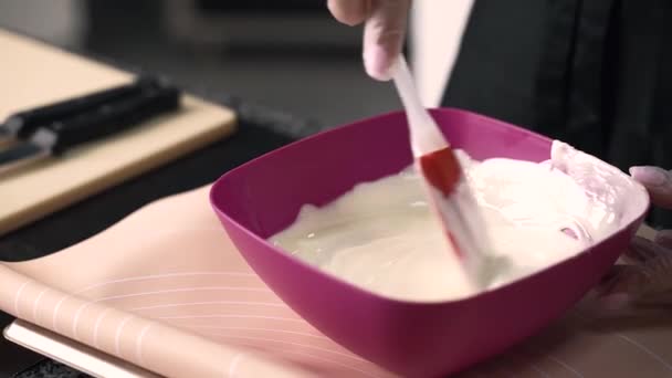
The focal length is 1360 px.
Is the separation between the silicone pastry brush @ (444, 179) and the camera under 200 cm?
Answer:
yes
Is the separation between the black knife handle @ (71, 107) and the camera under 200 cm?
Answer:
yes
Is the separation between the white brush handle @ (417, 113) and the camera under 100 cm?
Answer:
yes
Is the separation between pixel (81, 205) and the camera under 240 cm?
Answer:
yes
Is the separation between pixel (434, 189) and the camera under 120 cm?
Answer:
yes
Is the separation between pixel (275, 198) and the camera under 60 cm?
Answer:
no
